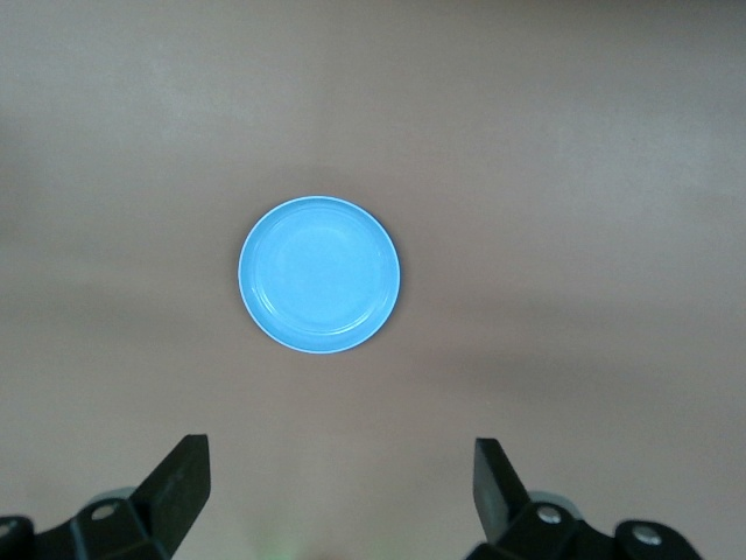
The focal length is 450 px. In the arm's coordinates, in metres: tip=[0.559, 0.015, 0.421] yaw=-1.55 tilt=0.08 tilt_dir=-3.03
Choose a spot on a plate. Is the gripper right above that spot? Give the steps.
Plate: pixel (319, 261)
Spot straight below the gripper: (361, 265)
Offset right in the image ≈ -0.052 m
Offset up in the image ≈ 0.005 m
Image right, in the arm's axes = (cos(yaw), sin(yaw)) = (cos(-1.55), sin(-1.55)) = (0.021, -1.000)
Image up, in the arm's axes = (-sin(yaw), cos(yaw)) = (1.000, 0.021)
Move = offset right × image right + offset up × image up = -0.052 × (0.021, -1.000) + 0.005 × (1.000, 0.021) = (0.004, 0.052) m
Target = tip + move = (0.559, 0.015) + (0.004, 0.052) = (0.563, 0.067) m
Length of the move = √(0.004² + 0.052²) = 0.052 m
Lined up (within 0.02 m)? 0.052 ≥ 0.02, so no
